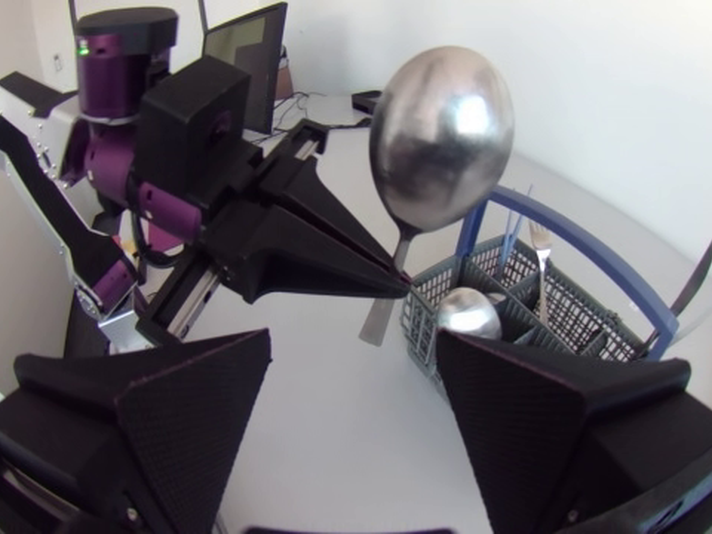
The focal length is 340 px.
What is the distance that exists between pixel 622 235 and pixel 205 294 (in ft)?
2.354

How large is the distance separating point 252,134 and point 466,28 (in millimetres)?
761

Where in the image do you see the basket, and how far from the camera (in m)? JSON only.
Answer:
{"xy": [556, 303], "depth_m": 0.317}

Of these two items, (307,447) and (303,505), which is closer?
(303,505)

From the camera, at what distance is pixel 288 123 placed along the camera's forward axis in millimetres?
1094

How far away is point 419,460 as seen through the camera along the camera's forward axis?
0.295 m

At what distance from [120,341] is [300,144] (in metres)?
0.352

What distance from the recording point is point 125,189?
0.493 feet

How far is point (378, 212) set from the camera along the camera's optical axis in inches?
24.49

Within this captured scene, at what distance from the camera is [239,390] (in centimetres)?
8.4

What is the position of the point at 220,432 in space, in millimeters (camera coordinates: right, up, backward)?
(-33, -41, -71)

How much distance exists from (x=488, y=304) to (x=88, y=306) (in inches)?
16.59

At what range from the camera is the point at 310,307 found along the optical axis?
0.462 m

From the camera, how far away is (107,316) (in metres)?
0.327

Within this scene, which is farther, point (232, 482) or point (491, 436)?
point (232, 482)

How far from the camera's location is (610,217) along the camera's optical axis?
0.567m

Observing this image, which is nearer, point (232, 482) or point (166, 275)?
point (232, 482)

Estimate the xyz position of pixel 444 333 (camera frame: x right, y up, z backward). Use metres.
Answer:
(0.029, -0.022, -0.106)

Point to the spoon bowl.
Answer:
[441, 131]
